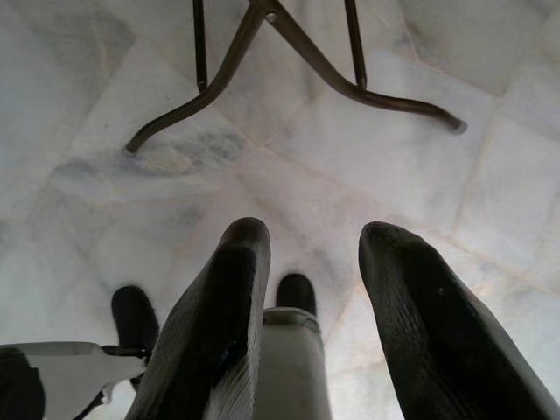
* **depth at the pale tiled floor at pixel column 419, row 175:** 66 cm.
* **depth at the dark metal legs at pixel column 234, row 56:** 45 cm.
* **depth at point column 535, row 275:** 62 cm.
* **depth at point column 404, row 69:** 70 cm.
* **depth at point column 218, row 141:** 70 cm.
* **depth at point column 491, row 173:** 66 cm.
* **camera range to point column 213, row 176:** 69 cm.
